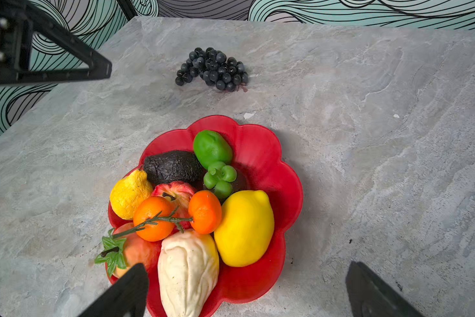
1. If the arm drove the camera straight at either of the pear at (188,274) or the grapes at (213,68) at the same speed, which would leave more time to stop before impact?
The grapes.
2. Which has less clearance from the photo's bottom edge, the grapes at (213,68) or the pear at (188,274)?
The pear.
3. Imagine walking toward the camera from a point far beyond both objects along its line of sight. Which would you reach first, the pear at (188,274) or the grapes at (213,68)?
The grapes.
